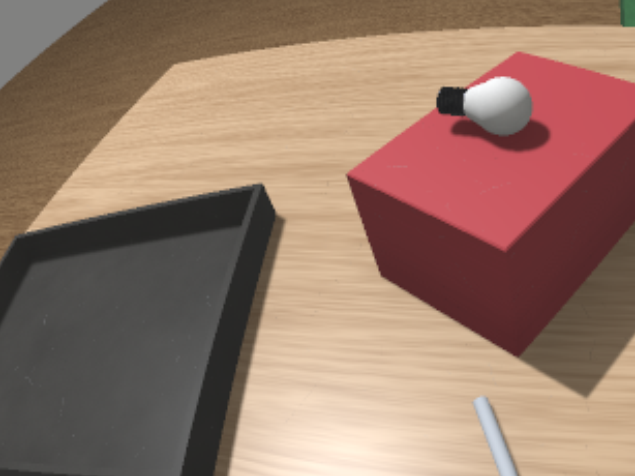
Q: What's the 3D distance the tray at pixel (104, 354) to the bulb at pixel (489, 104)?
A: roughly 257 mm
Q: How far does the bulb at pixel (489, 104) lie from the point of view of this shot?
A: roughly 241 mm
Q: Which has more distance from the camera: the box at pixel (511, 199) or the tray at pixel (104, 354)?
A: the tray
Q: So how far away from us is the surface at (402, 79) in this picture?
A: roughly 470 mm
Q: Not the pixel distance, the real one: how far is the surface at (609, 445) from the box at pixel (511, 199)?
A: roughly 108 mm
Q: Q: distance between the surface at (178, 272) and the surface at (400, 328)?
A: roughly 156 mm
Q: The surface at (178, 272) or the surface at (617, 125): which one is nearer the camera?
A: the surface at (617, 125)
